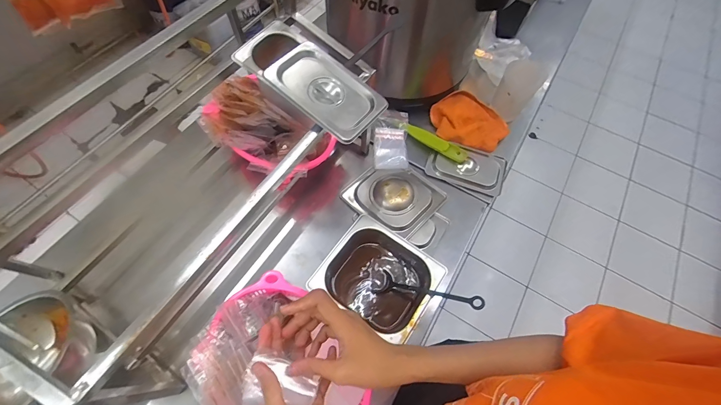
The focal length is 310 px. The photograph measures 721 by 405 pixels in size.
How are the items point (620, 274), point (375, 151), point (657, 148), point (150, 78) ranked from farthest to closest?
point (150, 78)
point (657, 148)
point (620, 274)
point (375, 151)

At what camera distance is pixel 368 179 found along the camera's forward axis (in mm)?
685

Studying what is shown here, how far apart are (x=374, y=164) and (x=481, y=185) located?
0.797ft

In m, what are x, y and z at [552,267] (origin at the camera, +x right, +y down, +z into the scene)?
(0.961, 0.325, 1.536)

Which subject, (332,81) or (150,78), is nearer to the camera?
(332,81)

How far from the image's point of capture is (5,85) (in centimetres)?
188.8

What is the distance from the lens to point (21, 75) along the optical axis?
1894 millimetres

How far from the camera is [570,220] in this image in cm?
144.8

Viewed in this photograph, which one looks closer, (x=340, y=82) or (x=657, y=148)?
(x=340, y=82)

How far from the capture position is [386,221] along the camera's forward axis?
0.626 meters

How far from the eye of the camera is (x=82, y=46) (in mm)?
1864

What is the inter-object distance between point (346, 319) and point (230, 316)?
236mm

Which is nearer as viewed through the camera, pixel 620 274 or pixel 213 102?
pixel 213 102

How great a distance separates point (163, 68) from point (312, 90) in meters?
1.926

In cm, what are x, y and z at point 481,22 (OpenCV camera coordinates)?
(25.3, -37.8, 64.5)

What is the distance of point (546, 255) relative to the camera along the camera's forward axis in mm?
1524

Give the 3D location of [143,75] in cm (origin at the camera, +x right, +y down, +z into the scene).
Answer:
(-130.8, -76.5, 185.1)

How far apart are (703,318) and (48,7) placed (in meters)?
2.147

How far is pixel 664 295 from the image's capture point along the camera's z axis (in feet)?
4.310

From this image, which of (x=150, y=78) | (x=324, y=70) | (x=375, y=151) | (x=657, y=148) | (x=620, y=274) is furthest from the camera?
(x=150, y=78)

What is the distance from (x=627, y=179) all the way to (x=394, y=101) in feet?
4.940

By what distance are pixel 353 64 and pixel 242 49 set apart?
175 millimetres

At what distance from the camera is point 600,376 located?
9.39 inches
